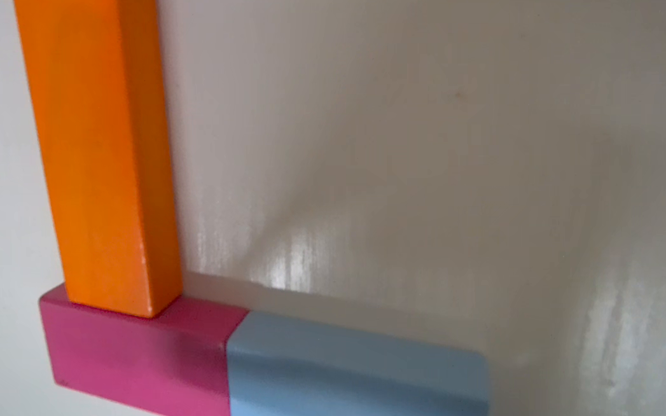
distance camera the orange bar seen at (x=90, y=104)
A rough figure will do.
93 millimeters
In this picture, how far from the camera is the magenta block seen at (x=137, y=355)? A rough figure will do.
110 millimeters
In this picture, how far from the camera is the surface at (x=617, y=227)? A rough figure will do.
92 millimeters
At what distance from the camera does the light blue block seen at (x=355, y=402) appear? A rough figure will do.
98 millimeters
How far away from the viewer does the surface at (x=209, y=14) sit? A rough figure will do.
96 millimeters
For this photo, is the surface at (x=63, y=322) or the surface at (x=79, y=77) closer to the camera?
the surface at (x=79, y=77)
